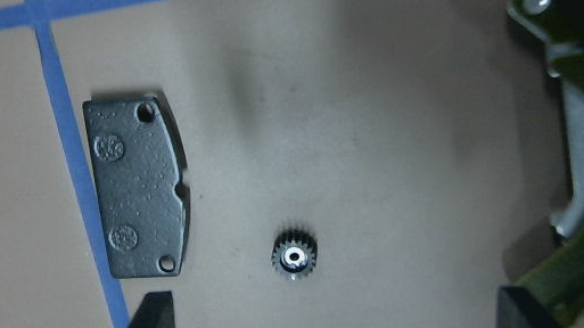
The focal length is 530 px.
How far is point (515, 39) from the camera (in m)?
0.23
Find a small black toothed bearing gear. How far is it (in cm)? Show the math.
Location: (294, 248)
Opposite edges: (294, 230), (294, 279)
Size in the image = 279 − 230 = 49 px
Real size ≈ 2.3 cm
Depth = focal length × real size ÷ size in the image = 530 × 2.3 ÷ 49 = 24.9 cm
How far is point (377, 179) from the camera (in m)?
0.25
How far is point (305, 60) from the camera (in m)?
0.23
